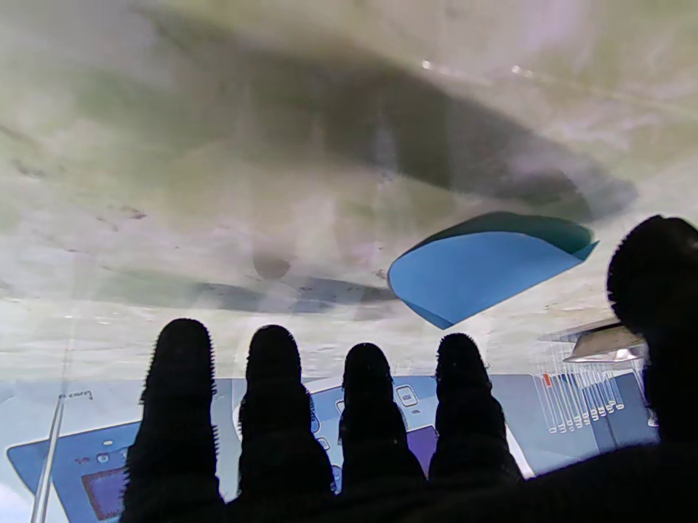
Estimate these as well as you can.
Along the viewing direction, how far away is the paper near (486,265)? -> 5.1 inches.
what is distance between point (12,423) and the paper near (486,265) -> 16.5 inches.
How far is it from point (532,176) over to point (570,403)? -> 34.9 inches.
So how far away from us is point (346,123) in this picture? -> 3.0 inches.
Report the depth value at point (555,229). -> 4.8 inches.
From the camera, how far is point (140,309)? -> 6.7 inches.
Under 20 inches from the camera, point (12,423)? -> Yes.
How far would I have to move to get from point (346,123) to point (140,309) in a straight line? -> 5.3 inches.
